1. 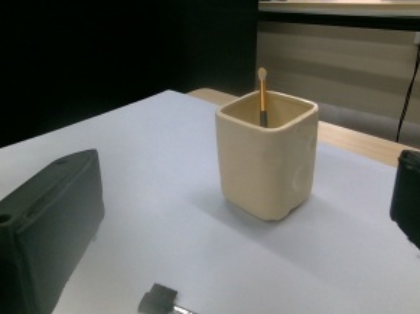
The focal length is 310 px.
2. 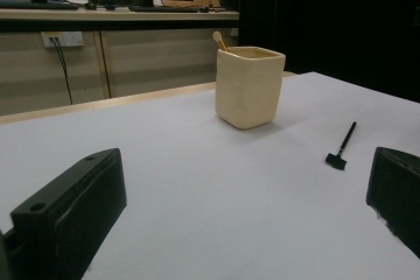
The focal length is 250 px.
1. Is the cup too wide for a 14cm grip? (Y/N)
N
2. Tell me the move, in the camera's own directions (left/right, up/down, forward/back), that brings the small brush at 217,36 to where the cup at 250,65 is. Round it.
Right 4cm, down 5cm, back 3cm
